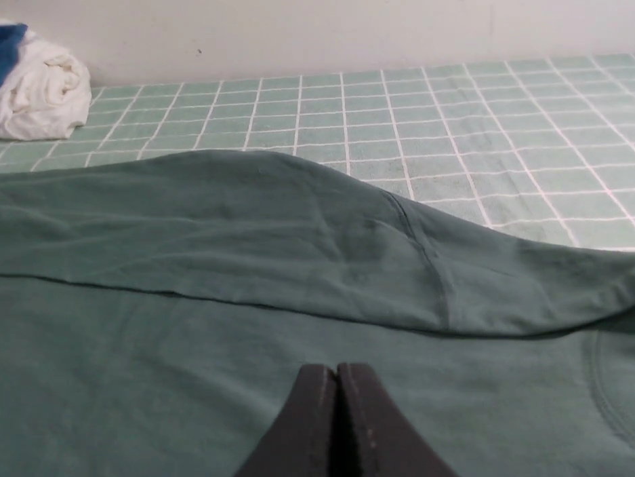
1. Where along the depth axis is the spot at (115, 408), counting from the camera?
approx. 319 mm
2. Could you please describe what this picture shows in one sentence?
A dark green piece of fabric lies spread out and partly folded on a tiled surface, with a white cloth-like item at the upper left and the dark gripper tips at the bottom edge.
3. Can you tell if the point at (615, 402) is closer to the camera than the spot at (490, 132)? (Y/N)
Y
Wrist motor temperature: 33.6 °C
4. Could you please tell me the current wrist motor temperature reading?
33.6 °C
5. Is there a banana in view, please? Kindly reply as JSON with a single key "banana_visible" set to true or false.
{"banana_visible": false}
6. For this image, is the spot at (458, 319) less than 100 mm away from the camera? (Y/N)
N
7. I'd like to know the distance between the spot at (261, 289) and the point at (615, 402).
approx. 207 mm
